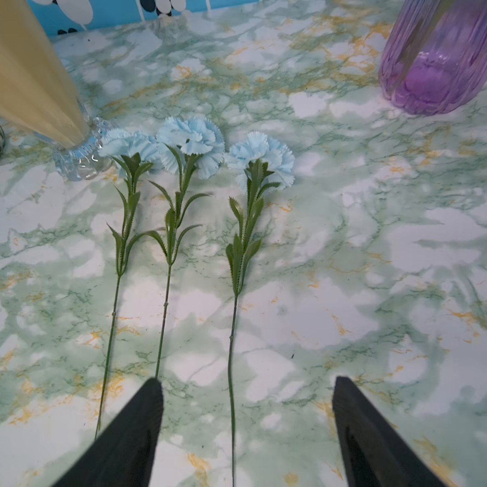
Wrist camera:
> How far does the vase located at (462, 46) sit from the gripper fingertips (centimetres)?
33.8
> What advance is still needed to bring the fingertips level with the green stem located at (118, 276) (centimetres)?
16.9
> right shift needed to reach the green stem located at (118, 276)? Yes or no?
no
